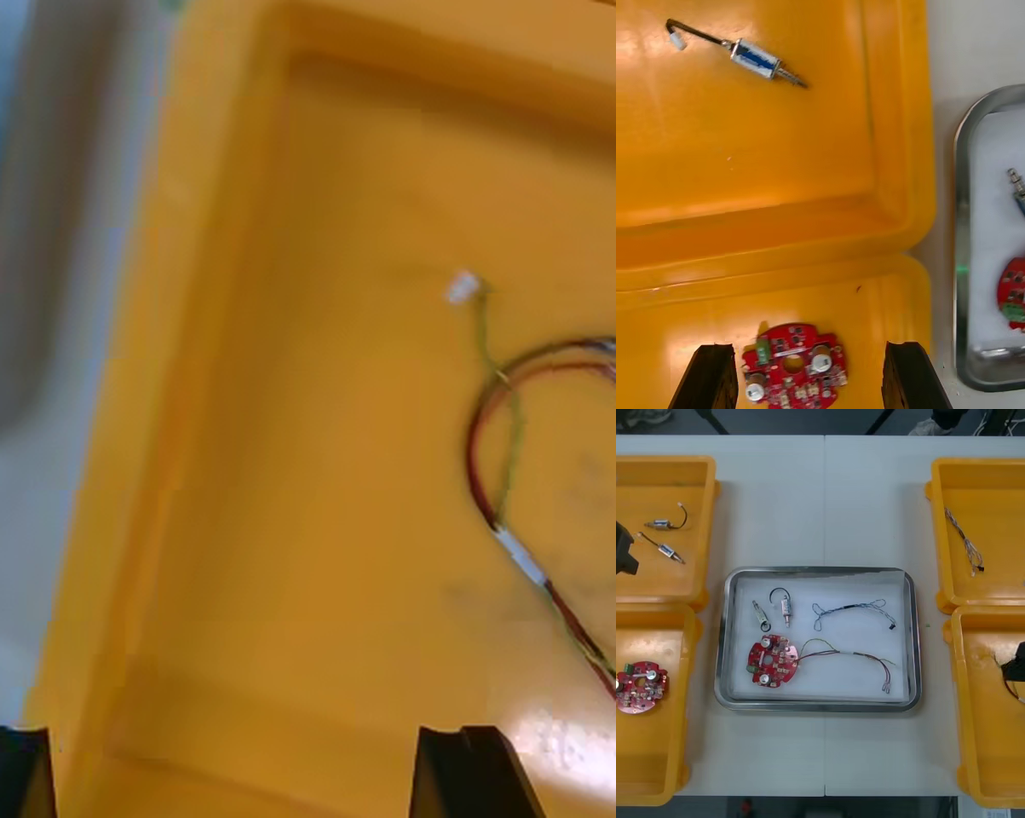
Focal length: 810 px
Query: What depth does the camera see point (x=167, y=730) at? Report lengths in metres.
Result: 0.314 m
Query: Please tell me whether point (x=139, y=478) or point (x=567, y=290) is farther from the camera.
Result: point (x=567, y=290)
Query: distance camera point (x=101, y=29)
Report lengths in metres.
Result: 0.233 m
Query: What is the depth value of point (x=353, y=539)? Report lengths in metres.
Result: 0.283 m
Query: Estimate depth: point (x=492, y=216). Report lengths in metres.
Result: 0.245 m
